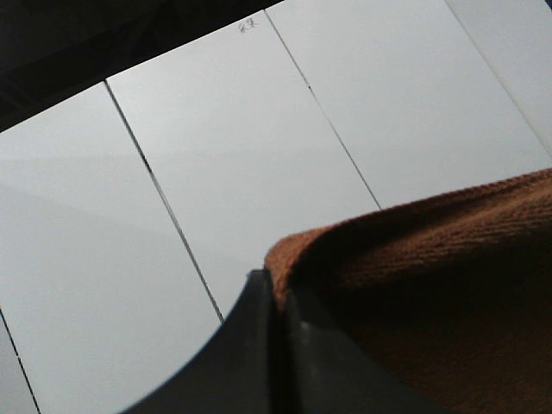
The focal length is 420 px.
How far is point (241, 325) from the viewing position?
86 millimetres

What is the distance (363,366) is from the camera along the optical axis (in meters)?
0.073

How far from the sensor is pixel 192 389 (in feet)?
0.213

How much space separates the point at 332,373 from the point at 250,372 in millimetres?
13

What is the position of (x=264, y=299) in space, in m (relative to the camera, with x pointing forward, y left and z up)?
(0.097, 0.002, -0.025)

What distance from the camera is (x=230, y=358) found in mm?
75

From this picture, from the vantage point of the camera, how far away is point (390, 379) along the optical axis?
6.7 cm

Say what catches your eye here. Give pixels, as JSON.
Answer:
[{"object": "towel", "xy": [431, 276]}]

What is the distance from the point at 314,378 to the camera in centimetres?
6.9

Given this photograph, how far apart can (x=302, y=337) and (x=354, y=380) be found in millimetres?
16

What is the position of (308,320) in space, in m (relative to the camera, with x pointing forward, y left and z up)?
(0.088, -0.007, -0.027)

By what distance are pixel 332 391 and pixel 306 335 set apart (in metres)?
0.019

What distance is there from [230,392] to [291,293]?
1.50 inches

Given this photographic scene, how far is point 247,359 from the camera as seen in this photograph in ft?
0.243

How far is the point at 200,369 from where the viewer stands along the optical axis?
72 millimetres
